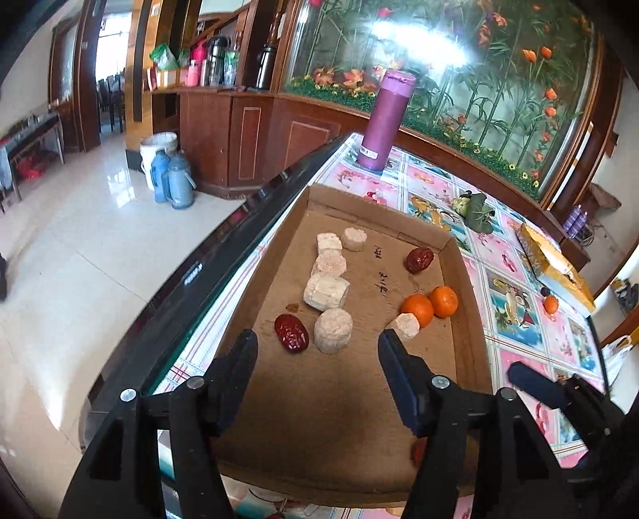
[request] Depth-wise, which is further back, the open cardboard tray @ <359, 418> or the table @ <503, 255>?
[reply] table
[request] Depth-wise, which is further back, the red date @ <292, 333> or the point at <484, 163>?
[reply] point at <484, 163>
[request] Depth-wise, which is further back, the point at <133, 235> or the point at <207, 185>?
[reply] point at <207, 185>
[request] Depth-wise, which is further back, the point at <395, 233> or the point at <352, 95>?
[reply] point at <352, 95>
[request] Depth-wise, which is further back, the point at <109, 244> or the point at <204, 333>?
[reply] point at <109, 244>
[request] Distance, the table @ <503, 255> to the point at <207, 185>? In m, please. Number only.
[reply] 1.629
